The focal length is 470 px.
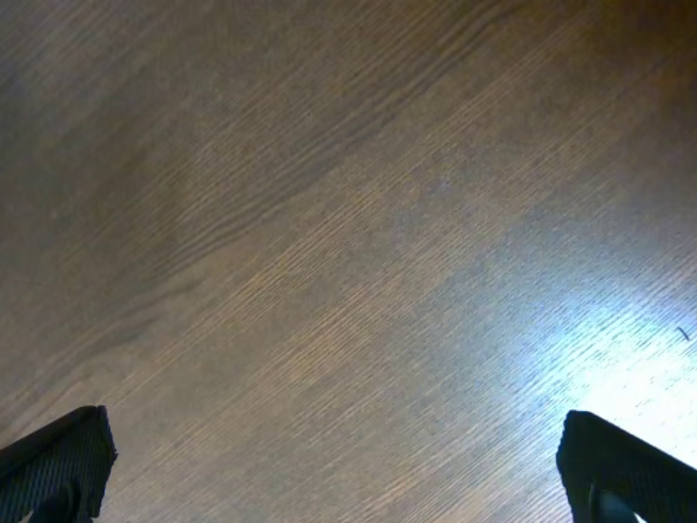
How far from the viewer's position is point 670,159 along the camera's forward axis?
29.6 centimetres

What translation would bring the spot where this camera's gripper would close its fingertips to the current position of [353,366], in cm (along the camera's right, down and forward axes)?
(0.7, 3.3, 20.9)

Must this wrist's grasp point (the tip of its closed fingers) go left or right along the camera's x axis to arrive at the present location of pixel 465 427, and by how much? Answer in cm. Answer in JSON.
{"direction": "right", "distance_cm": 7.8}

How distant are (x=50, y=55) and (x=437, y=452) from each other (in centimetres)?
36.4

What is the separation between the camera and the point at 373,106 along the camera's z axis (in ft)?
0.982

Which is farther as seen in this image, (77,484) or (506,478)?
(506,478)

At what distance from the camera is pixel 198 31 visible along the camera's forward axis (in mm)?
300

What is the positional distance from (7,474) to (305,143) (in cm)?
25.9

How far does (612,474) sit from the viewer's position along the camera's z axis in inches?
3.10

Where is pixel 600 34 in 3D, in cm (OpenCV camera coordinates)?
(15.6, -14.1, 29.5)

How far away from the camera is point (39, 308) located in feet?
1.008

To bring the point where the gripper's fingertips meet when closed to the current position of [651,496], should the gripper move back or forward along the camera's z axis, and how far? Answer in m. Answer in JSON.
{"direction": "back", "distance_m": 0.025}

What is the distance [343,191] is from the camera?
301 millimetres

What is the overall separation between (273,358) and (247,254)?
69 millimetres

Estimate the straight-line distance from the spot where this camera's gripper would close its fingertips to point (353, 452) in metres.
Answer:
0.229

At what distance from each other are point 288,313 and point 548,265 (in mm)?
167

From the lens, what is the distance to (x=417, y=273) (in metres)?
0.302

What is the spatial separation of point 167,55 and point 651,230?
1.072ft

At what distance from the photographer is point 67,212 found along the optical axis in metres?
0.305

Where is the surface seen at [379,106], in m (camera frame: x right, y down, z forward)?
(0.019, -0.098, 0.299)

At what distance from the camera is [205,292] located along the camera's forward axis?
30.5 cm

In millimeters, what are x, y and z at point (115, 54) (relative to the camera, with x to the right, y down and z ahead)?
(-154, -136, 302)

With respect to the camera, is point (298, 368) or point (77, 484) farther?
point (298, 368)

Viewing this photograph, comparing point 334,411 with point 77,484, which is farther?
point 334,411

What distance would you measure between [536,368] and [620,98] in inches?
6.93
